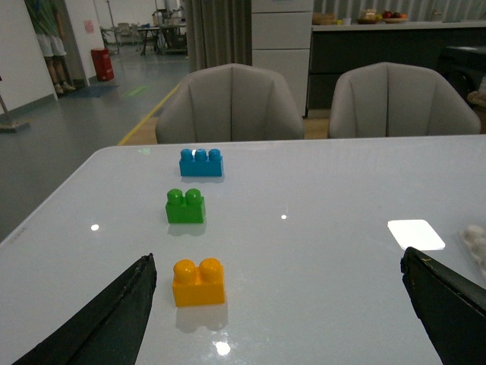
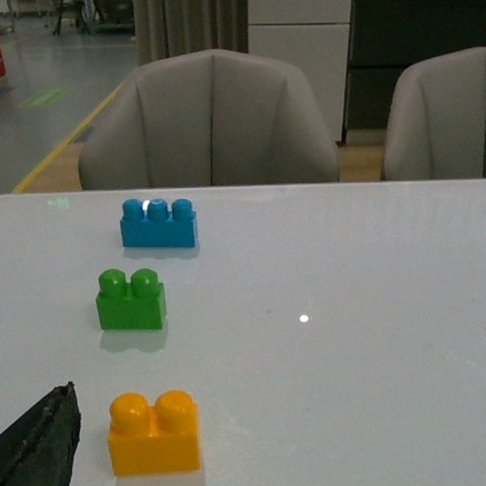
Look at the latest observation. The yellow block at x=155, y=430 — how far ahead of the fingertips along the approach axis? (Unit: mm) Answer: Approximately 189 millimetres
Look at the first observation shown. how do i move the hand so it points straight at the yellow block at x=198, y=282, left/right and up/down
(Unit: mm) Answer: 63 millimetres left and 220 millimetres down
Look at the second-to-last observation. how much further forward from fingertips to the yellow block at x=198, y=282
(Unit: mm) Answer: Approximately 188 millimetres
